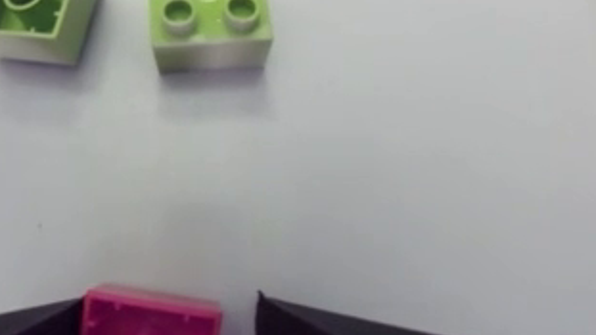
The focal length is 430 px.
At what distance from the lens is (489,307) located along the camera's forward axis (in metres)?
0.132

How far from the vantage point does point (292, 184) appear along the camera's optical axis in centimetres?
12.3

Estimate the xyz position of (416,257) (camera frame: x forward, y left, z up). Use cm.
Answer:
(12.8, -3.7, -2.6)

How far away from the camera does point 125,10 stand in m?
0.121

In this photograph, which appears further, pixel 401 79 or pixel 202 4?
pixel 401 79

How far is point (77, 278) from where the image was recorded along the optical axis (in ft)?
0.348

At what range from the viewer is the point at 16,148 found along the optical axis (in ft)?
0.353

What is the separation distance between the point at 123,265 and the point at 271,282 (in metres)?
0.041

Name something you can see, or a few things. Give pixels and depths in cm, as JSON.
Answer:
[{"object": "lime brick", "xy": [213, 12], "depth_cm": 10.7}]

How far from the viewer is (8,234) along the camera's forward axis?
10.3 centimetres

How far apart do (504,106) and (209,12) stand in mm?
106

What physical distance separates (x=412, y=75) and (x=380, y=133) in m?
0.024

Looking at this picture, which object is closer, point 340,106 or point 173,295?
point 173,295

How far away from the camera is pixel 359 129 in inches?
5.12

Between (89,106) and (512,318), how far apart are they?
0.155m

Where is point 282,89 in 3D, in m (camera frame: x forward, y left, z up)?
(0.127, 0.004, 0.023)

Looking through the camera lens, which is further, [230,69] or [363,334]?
[230,69]

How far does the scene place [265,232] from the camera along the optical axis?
4.70 inches
